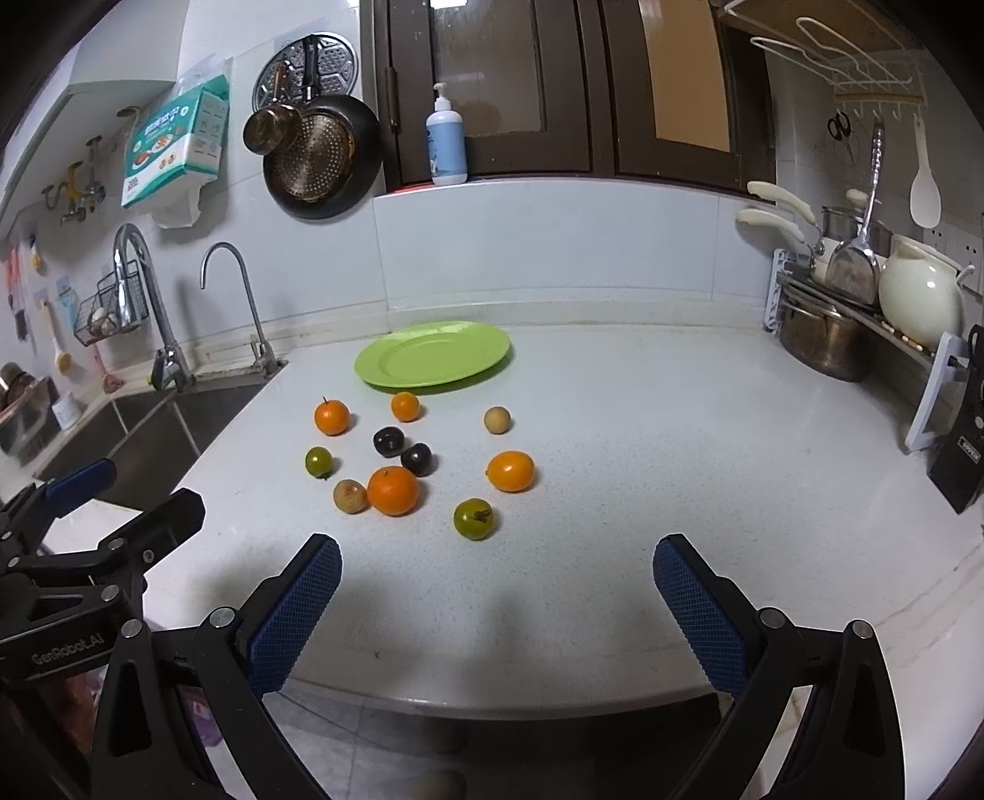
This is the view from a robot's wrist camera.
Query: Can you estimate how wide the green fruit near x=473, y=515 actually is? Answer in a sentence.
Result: That'd be about 0.03 meters.
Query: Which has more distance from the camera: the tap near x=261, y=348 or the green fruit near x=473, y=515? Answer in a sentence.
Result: The tap is the farther one.
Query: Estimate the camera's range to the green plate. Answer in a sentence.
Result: It's 0.54 meters away.
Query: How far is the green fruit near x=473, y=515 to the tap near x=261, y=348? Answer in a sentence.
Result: It comes to 0.54 meters.
